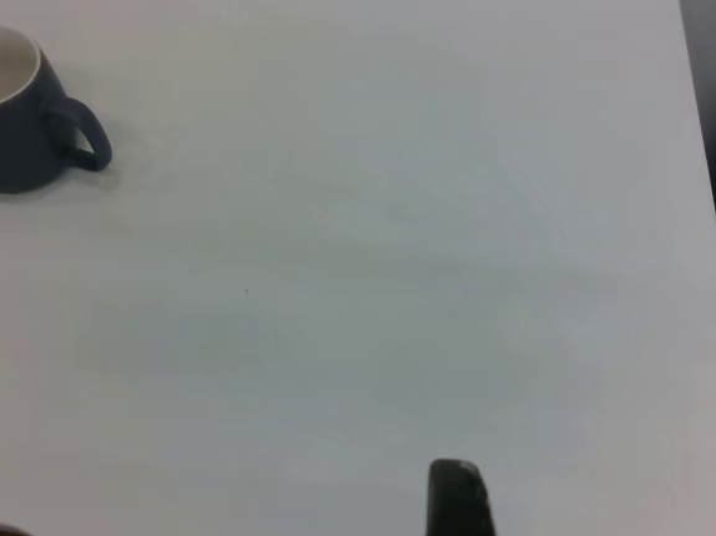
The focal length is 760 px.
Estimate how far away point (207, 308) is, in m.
0.52
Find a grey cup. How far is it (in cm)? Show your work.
Location: (3, 114)
Edges: (25, 35), (25, 191)
Size in the image = 191 - 35 = 156 px
Physical size ≈ 10.7 cm
Depth = focal length * physical size / size in the image = 760 * 10.7 / 156 = 52.1 cm
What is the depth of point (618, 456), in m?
0.48
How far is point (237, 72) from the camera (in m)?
0.62
